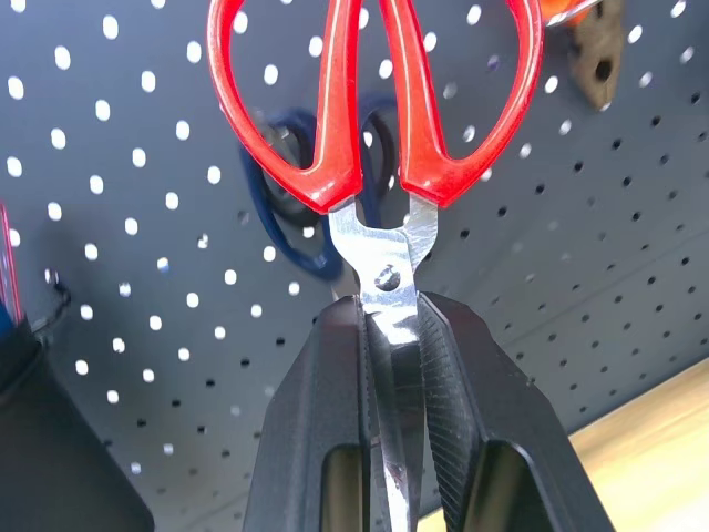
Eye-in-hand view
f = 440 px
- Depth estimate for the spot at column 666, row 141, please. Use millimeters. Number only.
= 230
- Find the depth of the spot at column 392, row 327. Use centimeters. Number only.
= 9.5
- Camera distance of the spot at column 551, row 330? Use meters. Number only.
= 0.275
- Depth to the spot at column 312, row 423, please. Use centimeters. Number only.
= 6.2
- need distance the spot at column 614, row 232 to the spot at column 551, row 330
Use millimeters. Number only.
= 70
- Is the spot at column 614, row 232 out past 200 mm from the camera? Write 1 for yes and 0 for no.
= 1
